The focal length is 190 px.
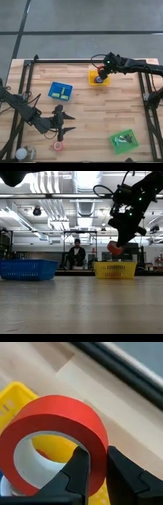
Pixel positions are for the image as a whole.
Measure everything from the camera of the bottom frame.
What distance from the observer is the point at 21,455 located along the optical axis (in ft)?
0.38

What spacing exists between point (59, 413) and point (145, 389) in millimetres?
188

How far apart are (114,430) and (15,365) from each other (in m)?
0.16

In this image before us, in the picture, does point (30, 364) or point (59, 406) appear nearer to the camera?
point (59, 406)

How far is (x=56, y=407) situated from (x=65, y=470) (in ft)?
0.12

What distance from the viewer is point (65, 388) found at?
0.26 metres

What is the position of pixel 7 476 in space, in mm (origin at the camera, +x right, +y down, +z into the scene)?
(-44, 32, 114)

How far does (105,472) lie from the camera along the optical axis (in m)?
0.10

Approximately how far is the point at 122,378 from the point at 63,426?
19.4 cm

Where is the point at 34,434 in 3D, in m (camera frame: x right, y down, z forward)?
(-0.025, 0.006, 0.100)

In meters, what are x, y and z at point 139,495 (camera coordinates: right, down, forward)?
(0.019, 0.023, 0.062)

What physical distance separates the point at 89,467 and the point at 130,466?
0.02 metres

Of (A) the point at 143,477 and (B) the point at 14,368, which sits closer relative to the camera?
(A) the point at 143,477

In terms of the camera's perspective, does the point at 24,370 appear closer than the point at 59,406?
No

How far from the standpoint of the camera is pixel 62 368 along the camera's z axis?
10.62 inches

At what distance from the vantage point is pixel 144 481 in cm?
6.8

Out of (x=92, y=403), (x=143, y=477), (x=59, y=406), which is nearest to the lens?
(x=143, y=477)

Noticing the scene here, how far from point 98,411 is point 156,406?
0.08 metres

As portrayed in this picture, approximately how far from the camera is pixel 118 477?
83mm

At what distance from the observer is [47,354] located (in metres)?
0.28

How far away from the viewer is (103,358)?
0.861ft

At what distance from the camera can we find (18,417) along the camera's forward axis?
0.10 meters

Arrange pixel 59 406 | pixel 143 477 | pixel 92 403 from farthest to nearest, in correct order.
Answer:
pixel 92 403, pixel 59 406, pixel 143 477
